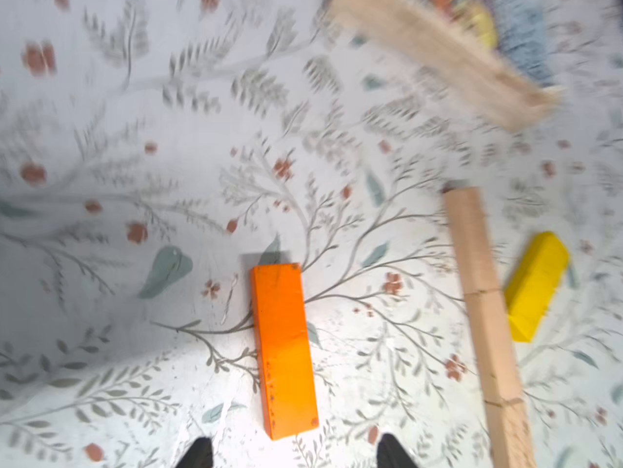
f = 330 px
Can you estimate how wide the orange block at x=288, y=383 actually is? 2.9 centimeters.
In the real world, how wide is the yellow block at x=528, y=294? 3.4 centimeters.
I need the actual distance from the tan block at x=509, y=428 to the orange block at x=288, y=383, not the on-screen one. 16.8 centimeters.
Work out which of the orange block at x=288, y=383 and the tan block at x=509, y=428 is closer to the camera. The orange block.
